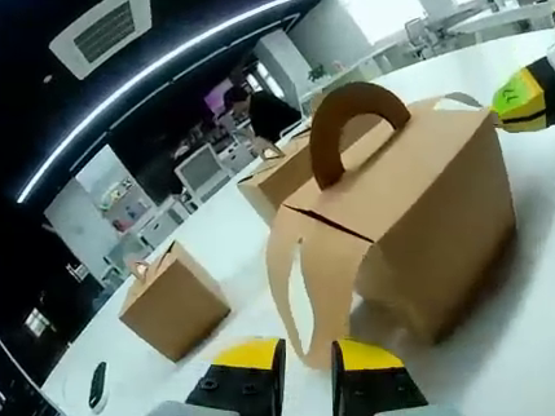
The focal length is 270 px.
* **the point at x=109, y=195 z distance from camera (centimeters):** 333.8
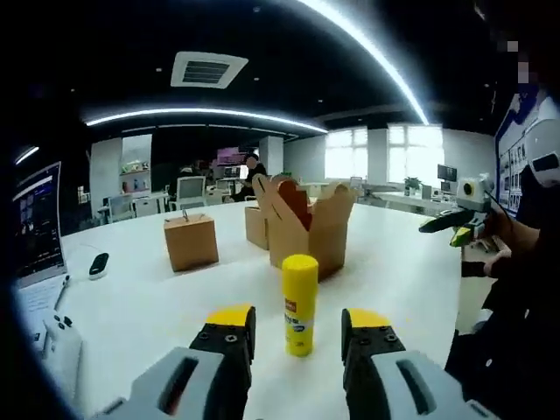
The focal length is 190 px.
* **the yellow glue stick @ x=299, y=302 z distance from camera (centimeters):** 12.4
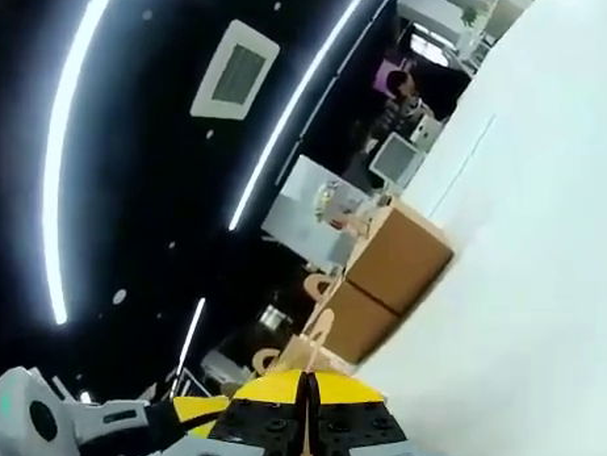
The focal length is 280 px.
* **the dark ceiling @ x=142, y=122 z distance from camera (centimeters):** 177.4
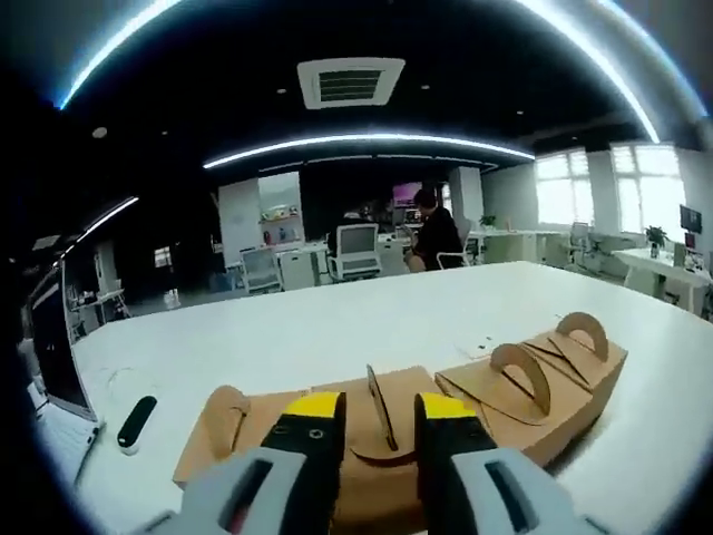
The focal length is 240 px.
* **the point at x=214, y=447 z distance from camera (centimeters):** 10.2
